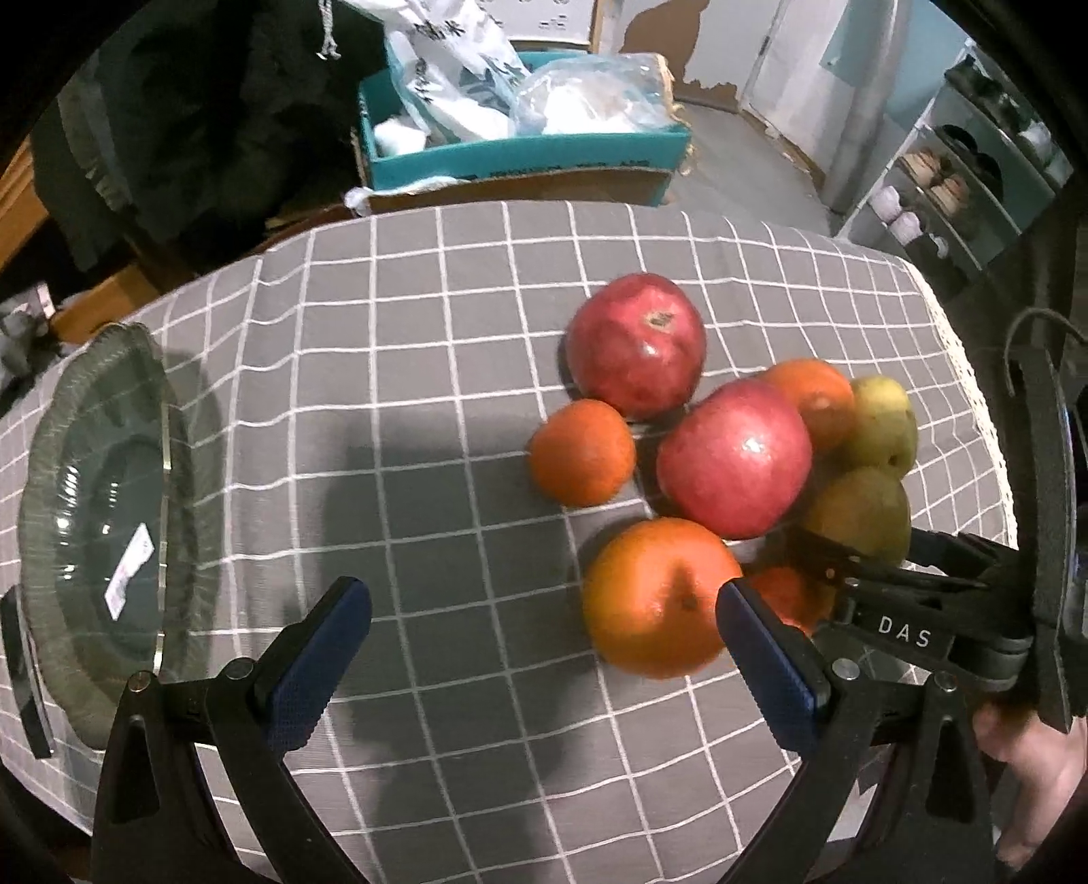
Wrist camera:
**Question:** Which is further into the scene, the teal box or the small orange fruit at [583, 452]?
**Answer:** the teal box

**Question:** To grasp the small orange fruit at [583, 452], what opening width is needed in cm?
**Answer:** about 4.5 cm

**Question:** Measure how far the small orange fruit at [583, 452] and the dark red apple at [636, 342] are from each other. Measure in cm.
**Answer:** about 5.0 cm

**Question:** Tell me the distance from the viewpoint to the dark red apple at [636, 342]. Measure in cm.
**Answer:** about 16.2 cm

